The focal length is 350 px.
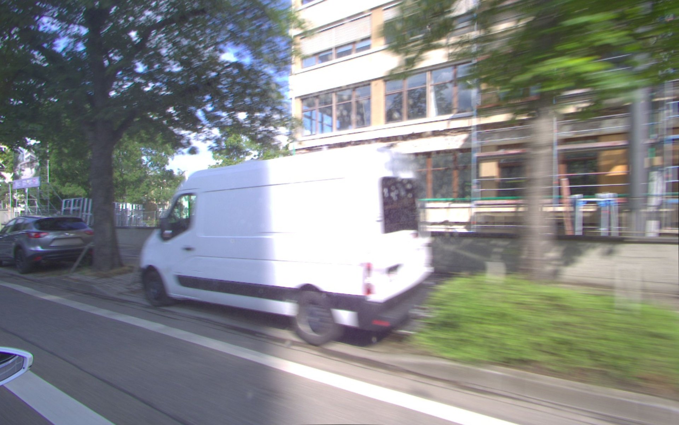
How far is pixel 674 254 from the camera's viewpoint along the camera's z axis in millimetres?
6272

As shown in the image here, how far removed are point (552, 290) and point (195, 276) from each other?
22.1ft

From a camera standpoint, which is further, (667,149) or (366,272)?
(667,149)

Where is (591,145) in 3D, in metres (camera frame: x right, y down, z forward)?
(9.44, -2.67, 13.03)

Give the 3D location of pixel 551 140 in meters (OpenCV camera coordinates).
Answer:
(9.18, -3.26, 15.03)

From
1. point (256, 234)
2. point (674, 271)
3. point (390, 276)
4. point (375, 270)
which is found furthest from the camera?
point (674, 271)

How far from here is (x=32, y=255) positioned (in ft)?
34.4

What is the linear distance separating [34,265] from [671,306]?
17330 mm

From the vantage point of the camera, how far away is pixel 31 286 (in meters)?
8.53

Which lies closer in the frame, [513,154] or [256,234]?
[256,234]

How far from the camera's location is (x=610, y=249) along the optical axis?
22.2 ft

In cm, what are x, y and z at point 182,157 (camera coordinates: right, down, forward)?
(-433, -164, 953)

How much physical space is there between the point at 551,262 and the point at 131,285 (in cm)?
858

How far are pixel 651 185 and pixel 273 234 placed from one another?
617 inches

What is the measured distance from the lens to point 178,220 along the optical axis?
5.93 m

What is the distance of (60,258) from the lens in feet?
37.3

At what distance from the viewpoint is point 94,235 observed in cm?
951

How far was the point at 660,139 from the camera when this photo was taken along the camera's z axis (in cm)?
1137

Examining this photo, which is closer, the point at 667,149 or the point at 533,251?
the point at 533,251

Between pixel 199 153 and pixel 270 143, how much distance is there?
15.2 ft

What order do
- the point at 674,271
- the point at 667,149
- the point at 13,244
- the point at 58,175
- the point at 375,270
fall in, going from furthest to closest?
the point at 58,175 → the point at 667,149 → the point at 13,244 → the point at 674,271 → the point at 375,270

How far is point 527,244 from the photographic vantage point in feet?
24.6

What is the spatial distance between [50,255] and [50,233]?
2.16 ft
